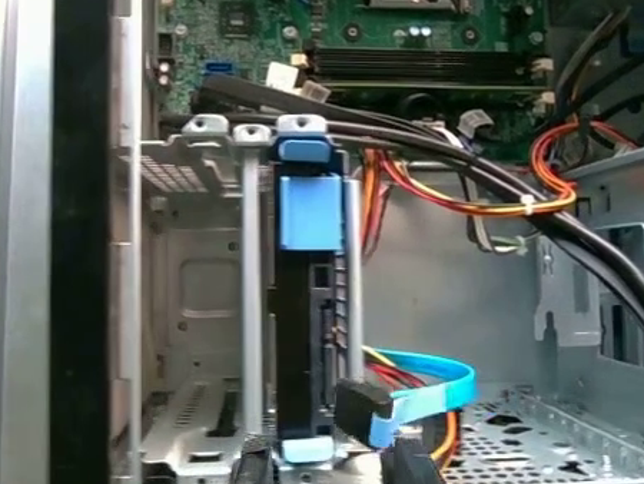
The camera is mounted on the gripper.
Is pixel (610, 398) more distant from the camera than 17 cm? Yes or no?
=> Yes
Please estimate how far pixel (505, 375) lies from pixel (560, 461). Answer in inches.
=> Estimated: 4.8 in.
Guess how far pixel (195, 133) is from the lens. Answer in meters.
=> Looks like 0.197 m.
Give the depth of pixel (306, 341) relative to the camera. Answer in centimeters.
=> It's about 20.2 cm away.
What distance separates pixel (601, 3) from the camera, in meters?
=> Approximately 0.342 m.
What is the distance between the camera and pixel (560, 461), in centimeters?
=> That's 24.7 cm.
